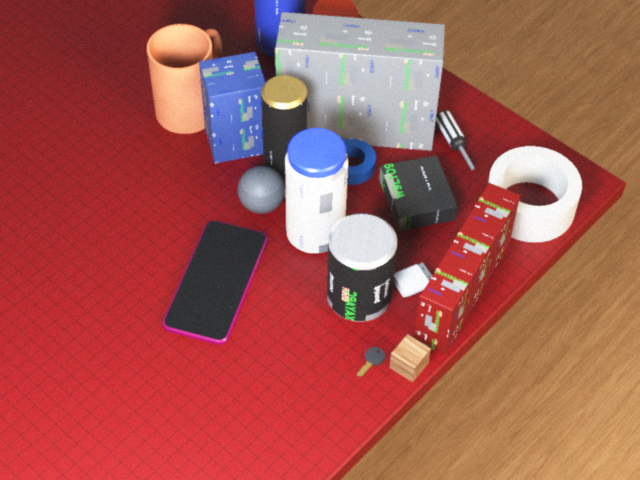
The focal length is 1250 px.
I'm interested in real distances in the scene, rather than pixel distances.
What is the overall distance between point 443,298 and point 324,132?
0.226 meters

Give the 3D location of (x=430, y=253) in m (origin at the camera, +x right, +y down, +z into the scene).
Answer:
(0.129, 0.016, 1.467)

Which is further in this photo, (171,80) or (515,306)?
(515,306)

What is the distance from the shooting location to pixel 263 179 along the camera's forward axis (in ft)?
4.787

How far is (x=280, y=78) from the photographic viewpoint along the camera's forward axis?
1.449 meters

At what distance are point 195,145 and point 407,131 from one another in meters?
0.264

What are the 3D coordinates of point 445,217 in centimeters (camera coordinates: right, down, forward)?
(14.9, -2.7, 148.7)

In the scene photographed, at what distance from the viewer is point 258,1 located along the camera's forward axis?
5.211 ft

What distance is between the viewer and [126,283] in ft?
4.712

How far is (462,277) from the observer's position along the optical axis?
1.336 metres

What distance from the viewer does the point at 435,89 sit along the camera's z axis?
147.5 centimetres

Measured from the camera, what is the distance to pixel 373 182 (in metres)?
1.531

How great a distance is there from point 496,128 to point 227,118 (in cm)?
34.8

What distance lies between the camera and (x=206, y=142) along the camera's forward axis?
156.7cm

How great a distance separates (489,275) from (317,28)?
1.151ft

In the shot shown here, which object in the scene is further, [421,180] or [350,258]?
[421,180]

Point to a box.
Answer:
(466, 268)

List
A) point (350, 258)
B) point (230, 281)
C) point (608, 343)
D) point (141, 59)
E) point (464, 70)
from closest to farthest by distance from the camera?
point (350, 258)
point (230, 281)
point (141, 59)
point (608, 343)
point (464, 70)

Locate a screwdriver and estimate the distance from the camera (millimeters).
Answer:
[453, 134], 1552 millimeters
